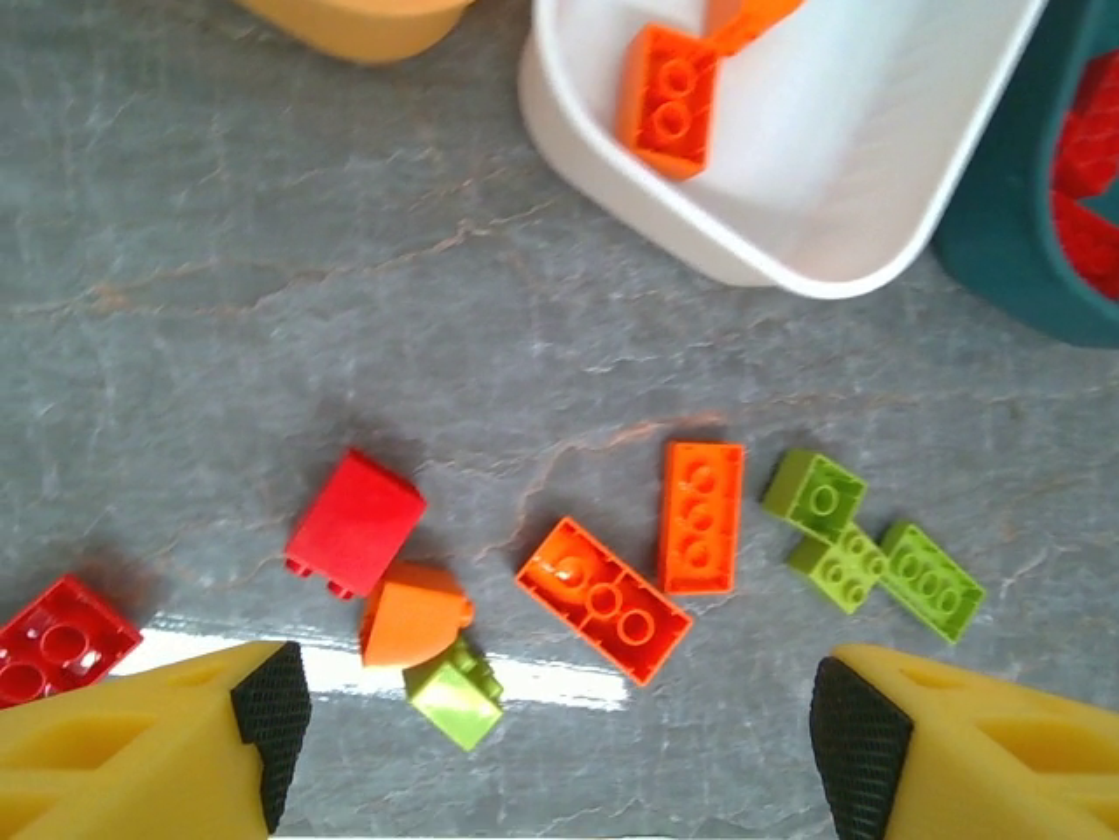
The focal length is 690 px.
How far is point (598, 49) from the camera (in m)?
0.269
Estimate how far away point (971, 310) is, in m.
0.341
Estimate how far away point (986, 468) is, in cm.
35.3
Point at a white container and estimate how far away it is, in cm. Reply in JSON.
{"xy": [852, 114], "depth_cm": 30.5}
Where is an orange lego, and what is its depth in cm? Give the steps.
Position in the image: (572, 573)
Edges: (538, 547), (668, 654)
Size in the image = √((668 − 538)² + (654 − 547)²) = 168 px
Physical size ≈ 6.4 cm
Depth = focal length × physical size ÷ size in the image = 690 × 6.4 ÷ 168 = 26.3 cm
